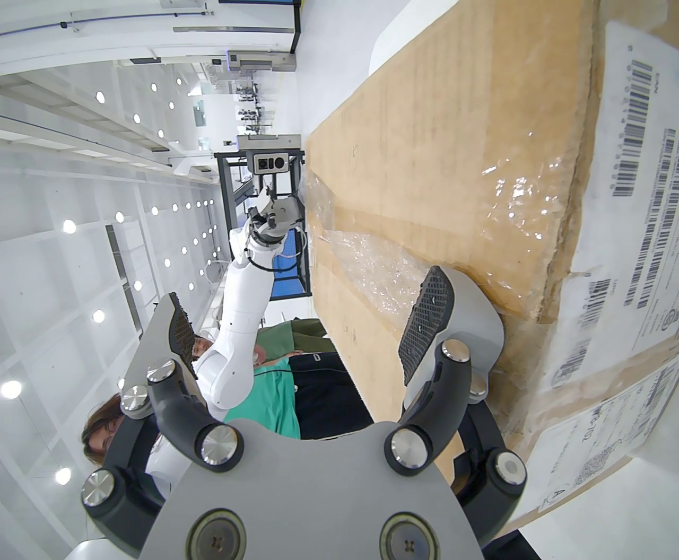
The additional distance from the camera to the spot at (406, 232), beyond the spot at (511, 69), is 6.3 centimetres.
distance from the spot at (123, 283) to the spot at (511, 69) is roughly 513.5 centimetres
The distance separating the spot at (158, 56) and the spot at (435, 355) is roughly 503.6 centimetres.
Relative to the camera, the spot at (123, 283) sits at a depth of 402.3 centimetres.
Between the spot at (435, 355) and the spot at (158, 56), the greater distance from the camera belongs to the spot at (158, 56).
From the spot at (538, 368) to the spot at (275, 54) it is 523.9 centimetres.
